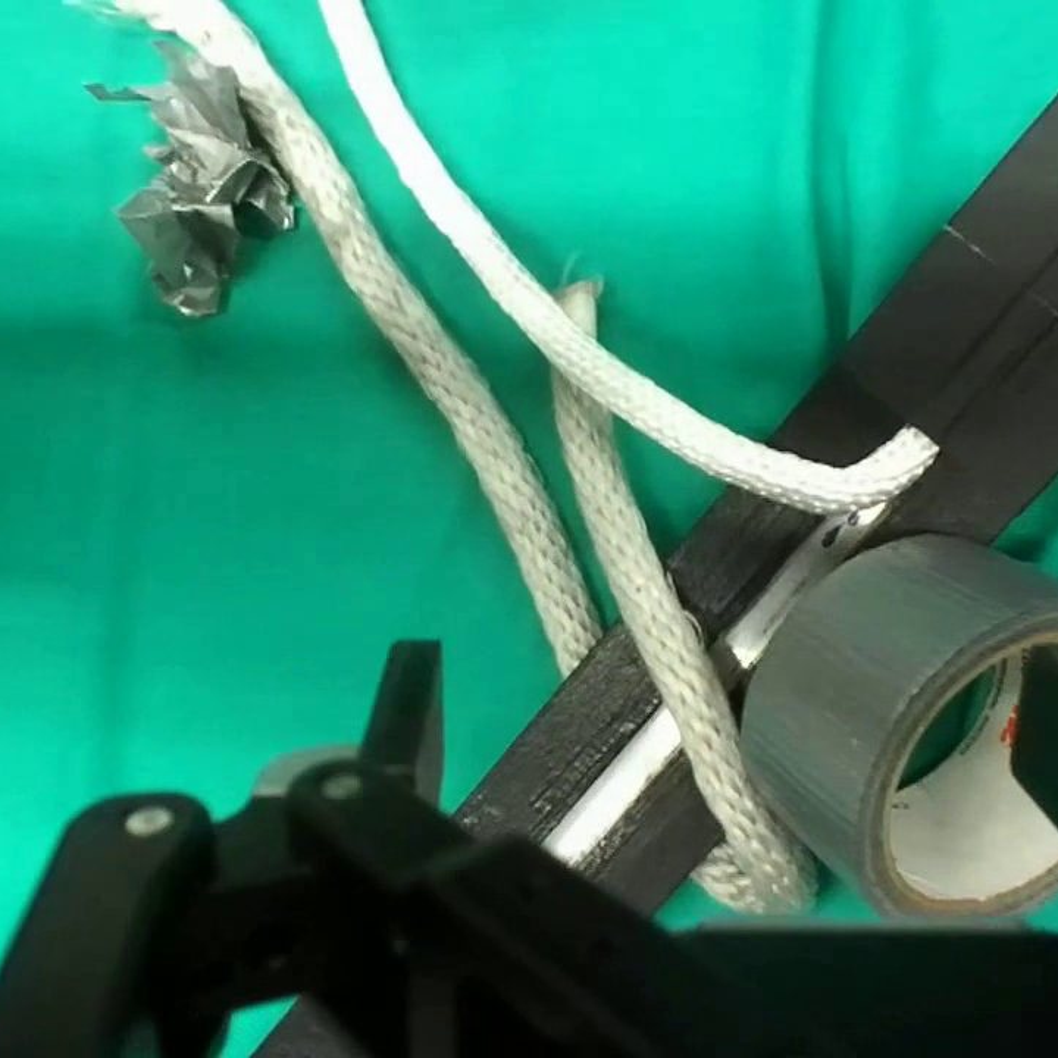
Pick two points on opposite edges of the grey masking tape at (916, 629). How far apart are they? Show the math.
Real size ≈ 9.2 cm
Opposite edges: (857, 890), (1019, 562)
Apparent size = √((1019 − 857)² + (890 − 562)²) = 366 px
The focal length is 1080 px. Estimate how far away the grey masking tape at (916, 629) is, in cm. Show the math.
Depth = focal length × real size ÷ apparent size = 1080 × 9.2 ÷ 366 = 27.1 cm
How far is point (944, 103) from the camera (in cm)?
32.5
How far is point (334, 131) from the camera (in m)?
0.371
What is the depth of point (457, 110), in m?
0.361
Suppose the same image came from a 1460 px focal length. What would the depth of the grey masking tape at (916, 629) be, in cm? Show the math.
Depth = focal length × real size ÷ apparent size = 1460 × 9.2 ÷ 366 = 36.7 cm
